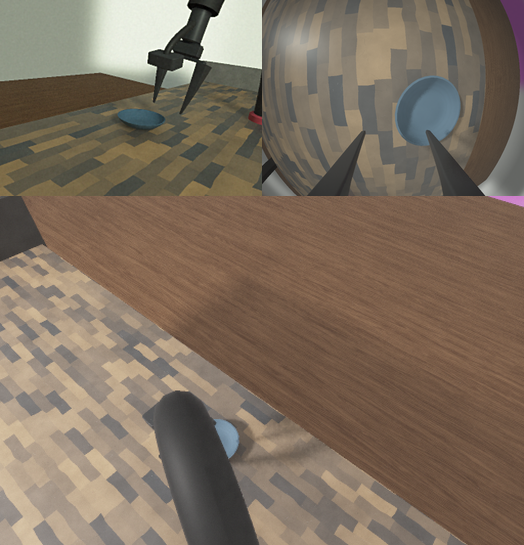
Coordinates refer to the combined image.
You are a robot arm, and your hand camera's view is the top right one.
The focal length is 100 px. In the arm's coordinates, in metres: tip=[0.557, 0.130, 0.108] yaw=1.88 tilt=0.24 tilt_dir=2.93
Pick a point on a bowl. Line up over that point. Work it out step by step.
Bowl: pixel (427, 110)
Where the gripper would land: (391, 114)
Gap right in the image ≈ 0.062 m
Gap up in the image ≈ 0.006 m
Image right, in the arm's axes = (cos(yaw), sin(yaw)) = (cos(1.88), sin(1.88)) = (-0.304, 0.953)
Image up, in the arm's axes = (-sin(yaw), cos(yaw)) = (-0.953, -0.304)
Move = gap right * image right + gap up * image up = 0.062 * (-0.304, 0.953) + 0.006 * (-0.953, -0.304) = (-0.025, 0.057) m
Goal = tip + move = (0.557, 0.130) + (-0.025, 0.057) = (0.532, 0.187) m
Length of the move = sqrt((-0.025)^2 + 0.057^2) = 0.062 m
Lined up to begin with (within 0.02 m)? 0.062 >= 0.02, so no
